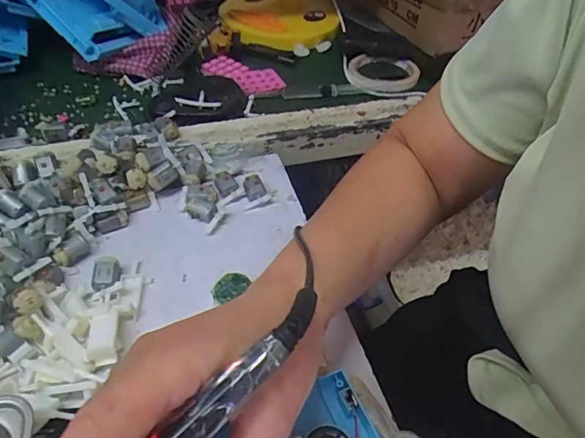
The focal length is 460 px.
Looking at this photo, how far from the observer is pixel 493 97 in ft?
0.968

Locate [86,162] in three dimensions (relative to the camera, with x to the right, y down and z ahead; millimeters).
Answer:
(-194, -53, 430)

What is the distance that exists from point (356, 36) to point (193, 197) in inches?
15.55

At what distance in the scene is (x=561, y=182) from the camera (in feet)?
0.801

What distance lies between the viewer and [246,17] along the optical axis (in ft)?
2.320

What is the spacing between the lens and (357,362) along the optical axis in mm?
337

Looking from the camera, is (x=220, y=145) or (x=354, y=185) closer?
(x=354, y=185)

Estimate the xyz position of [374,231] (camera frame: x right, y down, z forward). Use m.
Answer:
(0.055, 0.009, 0.306)

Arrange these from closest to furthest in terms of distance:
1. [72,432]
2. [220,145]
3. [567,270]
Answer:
[72,432]
[567,270]
[220,145]

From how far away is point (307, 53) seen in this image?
0.689 metres

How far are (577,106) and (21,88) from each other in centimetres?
60.0

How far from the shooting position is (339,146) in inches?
21.86

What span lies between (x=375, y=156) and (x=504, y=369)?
0.197 m

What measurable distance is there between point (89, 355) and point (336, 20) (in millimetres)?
616

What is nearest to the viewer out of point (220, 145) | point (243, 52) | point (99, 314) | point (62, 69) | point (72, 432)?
point (72, 432)

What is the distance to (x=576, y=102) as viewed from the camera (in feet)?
0.797

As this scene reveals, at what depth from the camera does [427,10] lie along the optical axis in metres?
0.669

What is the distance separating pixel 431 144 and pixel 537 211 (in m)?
0.106

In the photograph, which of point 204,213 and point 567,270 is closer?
point 567,270

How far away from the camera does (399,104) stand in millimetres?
568

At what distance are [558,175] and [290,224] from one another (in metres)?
0.242

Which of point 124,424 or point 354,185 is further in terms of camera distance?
point 354,185

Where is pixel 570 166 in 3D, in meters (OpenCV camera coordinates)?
(0.147, -0.028, 0.241)
